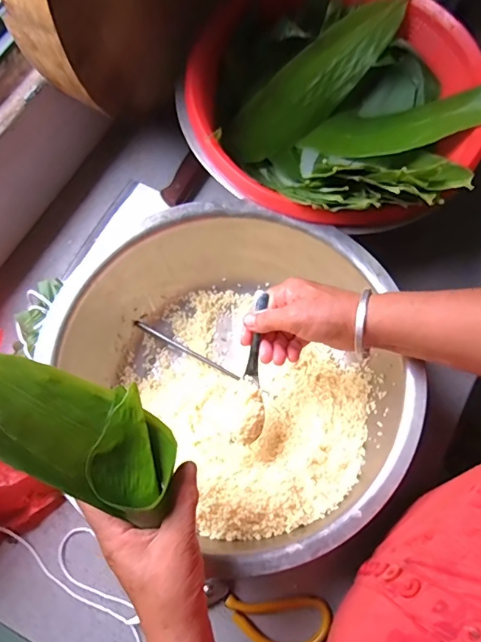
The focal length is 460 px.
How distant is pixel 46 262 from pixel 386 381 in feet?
1.445

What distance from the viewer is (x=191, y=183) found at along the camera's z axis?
2.027ft

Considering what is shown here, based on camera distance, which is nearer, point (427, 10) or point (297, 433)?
point (297, 433)

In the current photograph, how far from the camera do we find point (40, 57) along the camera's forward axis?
489 mm

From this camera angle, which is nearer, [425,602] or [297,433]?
[425,602]

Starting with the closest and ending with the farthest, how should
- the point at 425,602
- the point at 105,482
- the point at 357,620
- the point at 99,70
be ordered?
1. the point at 425,602
2. the point at 357,620
3. the point at 105,482
4. the point at 99,70

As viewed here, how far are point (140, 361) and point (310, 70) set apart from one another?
1.394ft

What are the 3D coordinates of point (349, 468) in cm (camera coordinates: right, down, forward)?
(10.8, 14.8, 43.7)

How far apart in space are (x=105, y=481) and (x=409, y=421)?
0.880 feet

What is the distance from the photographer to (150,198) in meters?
0.631

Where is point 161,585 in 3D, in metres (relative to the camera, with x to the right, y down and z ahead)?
(-0.052, 0.173, 0.282)

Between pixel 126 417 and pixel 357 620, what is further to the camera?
pixel 126 417

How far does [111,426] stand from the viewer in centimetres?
32.5

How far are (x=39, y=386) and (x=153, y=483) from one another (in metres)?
0.107

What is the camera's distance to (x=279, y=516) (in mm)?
404

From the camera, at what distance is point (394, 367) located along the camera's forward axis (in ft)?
1.499

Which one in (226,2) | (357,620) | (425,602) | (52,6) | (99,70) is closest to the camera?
(425,602)

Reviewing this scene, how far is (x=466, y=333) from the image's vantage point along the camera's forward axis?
356 mm

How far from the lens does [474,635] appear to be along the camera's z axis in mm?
189

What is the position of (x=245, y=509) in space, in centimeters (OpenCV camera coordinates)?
(0.4, 17.5, 40.4)

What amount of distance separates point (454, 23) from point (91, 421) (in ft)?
1.965

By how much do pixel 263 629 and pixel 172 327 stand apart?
34.8cm

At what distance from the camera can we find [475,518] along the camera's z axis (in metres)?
0.240
